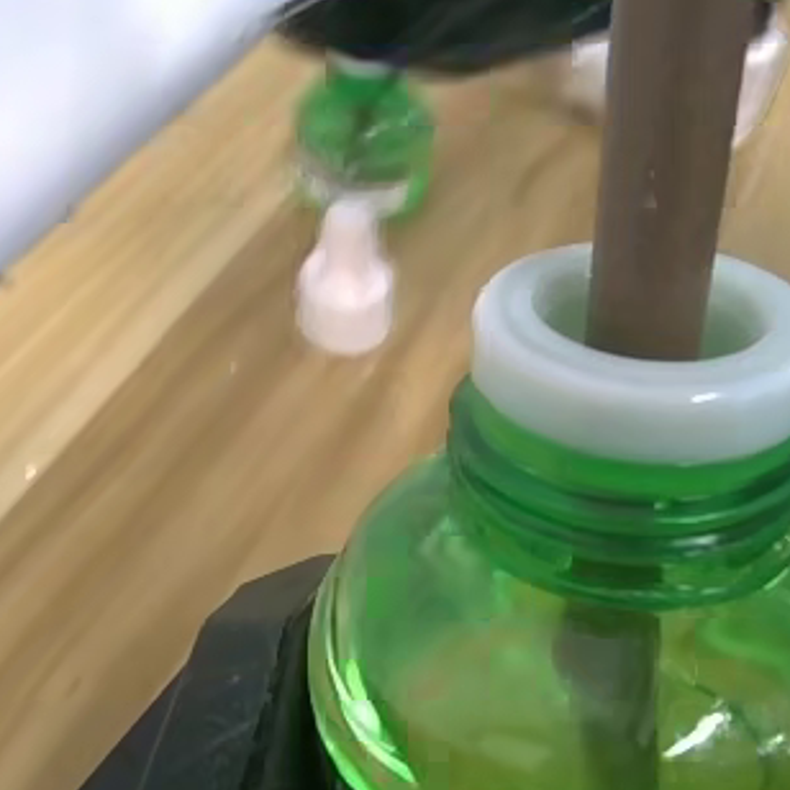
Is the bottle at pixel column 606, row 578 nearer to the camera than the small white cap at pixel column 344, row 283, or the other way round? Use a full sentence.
The nearer to the camera, of the small white cap at pixel column 344, row 283 and the bottle at pixel column 606, row 578, is the bottle.
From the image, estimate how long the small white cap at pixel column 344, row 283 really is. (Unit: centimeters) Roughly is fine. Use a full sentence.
The maximum extent of the small white cap at pixel column 344, row 283 is roughly 4 centimeters.
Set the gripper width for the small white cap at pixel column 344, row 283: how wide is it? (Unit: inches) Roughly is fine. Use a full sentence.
The real-world width of the small white cap at pixel column 344, row 283 is close to 1 inch.
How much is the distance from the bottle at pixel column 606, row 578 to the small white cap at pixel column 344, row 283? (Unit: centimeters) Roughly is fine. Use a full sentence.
From the bottle at pixel column 606, row 578 to the small white cap at pixel column 344, row 283 it is 24 centimeters.
